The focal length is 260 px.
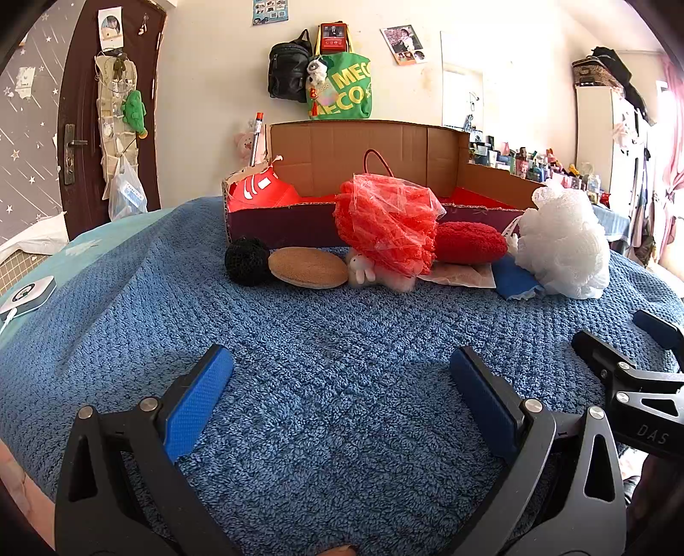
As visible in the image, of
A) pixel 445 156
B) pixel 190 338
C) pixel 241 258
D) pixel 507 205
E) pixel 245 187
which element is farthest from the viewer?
pixel 445 156

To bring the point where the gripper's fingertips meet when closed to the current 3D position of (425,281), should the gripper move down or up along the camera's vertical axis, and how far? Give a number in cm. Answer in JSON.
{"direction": "up", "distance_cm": 2.9}

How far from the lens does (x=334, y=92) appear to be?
1062 millimetres

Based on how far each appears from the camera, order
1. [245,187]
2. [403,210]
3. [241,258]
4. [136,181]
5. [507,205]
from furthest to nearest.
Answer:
[136,181] → [507,205] → [245,187] → [241,258] → [403,210]

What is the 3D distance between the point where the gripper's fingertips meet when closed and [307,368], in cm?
2.8

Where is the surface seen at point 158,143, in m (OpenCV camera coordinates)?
(-1.121, -0.800, 1.206)

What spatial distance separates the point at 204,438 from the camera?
70 mm

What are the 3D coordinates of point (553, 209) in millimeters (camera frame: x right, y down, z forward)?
(153, -45, 139)

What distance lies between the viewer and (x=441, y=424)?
3.03 inches

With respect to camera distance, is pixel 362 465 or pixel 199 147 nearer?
pixel 362 465

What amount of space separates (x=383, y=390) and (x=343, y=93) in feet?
4.40

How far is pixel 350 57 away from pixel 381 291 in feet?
4.47

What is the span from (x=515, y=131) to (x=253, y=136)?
1.67 m

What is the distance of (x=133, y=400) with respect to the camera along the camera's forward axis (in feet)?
0.25

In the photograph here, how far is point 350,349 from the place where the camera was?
117 mm

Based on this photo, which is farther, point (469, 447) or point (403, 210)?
point (403, 210)

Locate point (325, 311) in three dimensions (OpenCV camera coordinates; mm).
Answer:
(-8, 21, 146)

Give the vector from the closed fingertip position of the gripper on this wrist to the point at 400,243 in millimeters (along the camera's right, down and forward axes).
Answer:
(33, -51, 8)

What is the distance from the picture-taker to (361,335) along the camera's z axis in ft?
0.41

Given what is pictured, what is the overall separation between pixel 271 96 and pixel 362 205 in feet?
4.64

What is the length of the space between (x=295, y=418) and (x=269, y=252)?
12.1 centimetres

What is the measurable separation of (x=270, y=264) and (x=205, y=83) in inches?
62.91

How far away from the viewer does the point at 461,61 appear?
1102mm

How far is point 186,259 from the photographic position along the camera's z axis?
206mm

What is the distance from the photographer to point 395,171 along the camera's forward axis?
44.8cm

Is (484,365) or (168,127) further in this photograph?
(168,127)

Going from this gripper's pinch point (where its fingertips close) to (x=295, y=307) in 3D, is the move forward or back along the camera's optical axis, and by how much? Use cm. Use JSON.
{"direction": "forward", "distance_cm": 2.0}
